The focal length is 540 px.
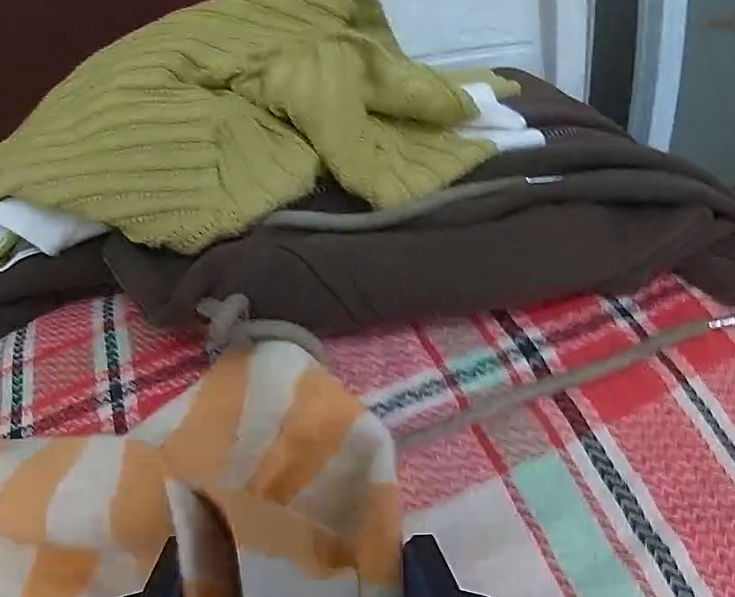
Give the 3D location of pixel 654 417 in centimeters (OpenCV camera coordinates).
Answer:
(11.0, 3.9, 18.3)

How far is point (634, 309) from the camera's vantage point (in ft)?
0.728

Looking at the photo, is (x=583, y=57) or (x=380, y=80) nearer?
(x=380, y=80)

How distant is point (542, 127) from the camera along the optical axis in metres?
0.259

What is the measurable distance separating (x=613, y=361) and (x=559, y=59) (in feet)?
1.160

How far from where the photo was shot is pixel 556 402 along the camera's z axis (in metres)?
0.192

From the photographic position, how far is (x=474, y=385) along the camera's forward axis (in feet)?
0.659

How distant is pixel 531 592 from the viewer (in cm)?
14.2

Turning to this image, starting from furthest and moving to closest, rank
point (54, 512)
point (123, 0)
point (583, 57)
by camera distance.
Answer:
point (583, 57) > point (123, 0) > point (54, 512)

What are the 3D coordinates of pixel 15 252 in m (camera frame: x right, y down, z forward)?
(-0.161, -0.028, 0.217)

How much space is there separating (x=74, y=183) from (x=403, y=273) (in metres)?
0.140

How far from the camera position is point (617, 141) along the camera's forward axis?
24.2cm

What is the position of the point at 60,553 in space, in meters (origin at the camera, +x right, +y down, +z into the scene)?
(-0.106, 0.085, 0.152)

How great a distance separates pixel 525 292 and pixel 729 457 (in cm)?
10.4

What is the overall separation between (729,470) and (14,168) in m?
0.322

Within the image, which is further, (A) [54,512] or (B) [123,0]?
(B) [123,0]

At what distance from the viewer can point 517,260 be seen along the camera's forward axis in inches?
8.35

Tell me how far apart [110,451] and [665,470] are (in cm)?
19.7

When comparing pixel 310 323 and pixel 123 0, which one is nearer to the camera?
pixel 310 323

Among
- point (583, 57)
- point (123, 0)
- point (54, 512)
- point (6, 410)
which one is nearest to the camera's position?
point (54, 512)

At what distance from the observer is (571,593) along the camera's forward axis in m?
0.141

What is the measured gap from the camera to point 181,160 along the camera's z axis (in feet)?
0.689

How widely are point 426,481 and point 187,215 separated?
0.133 metres
